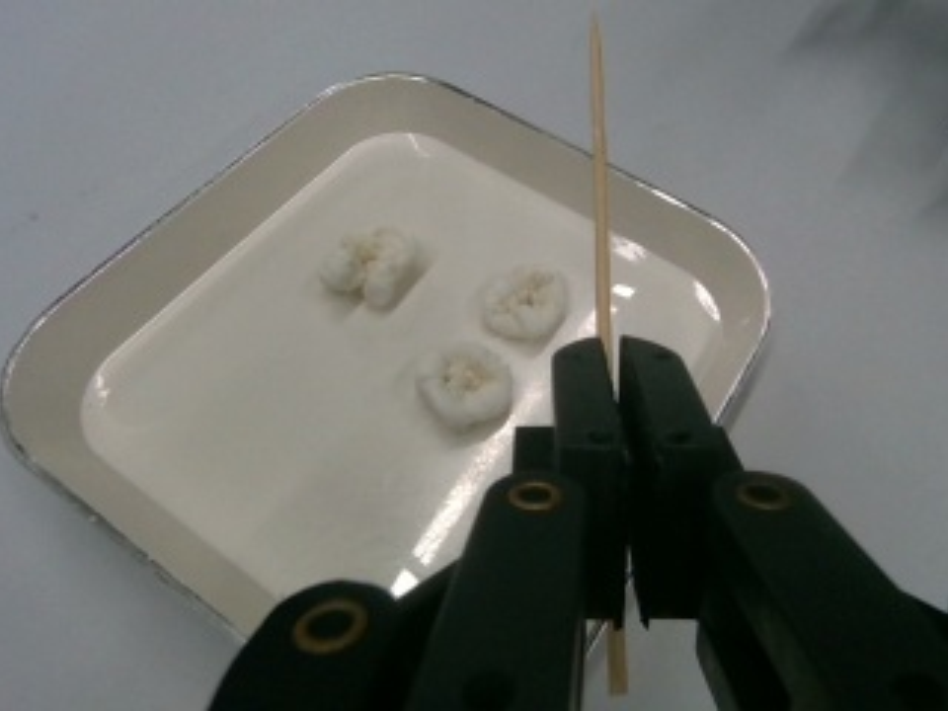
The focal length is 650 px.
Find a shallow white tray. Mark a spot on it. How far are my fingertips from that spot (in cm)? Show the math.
Where the fingertips would meet: pixel (600, 398), depth ≈ 11.4 cm
Shallow white tray: pixel (211, 407), depth ≈ 16.4 cm
Forward = object depth - fingertip depth = 16.4 - 11.4 = 5.0 cm
Right of the fingertips ≈ -9.5 cm
Down from the fingertips ≈ 0.6 cm
Total distance = √(forward² + right² + down²) = √(5.0² + (-9.5)² + 0.6²) = 10.8 cm
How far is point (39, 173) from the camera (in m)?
0.199
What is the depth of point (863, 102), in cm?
23.9
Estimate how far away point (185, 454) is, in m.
0.157
